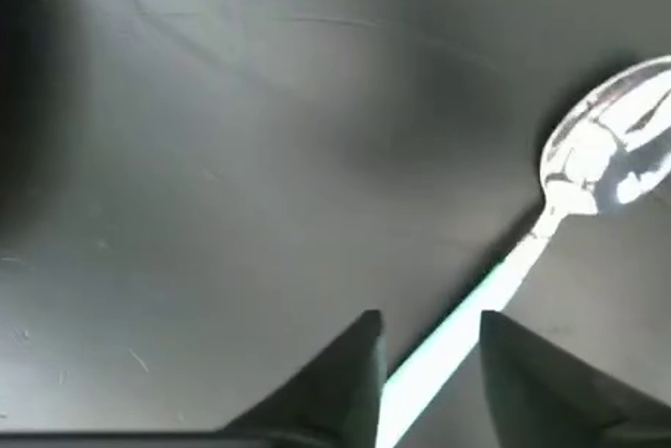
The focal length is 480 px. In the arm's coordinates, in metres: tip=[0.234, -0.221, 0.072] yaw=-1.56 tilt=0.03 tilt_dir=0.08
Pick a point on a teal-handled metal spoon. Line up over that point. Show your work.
Teal-handled metal spoon: pixel (627, 131)
Where the gripper would land: (417, 235)
Gap right in the picture ≈ 0.072 m
Gap up in the picture ≈ 0.040 m
Picture right, in the arm's axes = (cos(yaw), sin(yaw)) = (cos(-1.56), sin(-1.56)) = (0.011, -1.000)
Picture up, in the arm's axes = (-sin(yaw), cos(yaw)) = (1.000, 0.011)
Move = gap right * picture right + gap up * picture up = 0.072 * (0.011, -1.000) + 0.040 * (1.000, 0.011) = (0.041, -0.072) m
Target = tip + move = (0.234, -0.221) + (0.041, -0.072) = (0.275, -0.293) m
Length of the move = sqrt(0.041^2 + (-0.072)^2) = 0.083 m
Lined up before moving (within 0.02 m)? 0.083 >= 0.02, so no
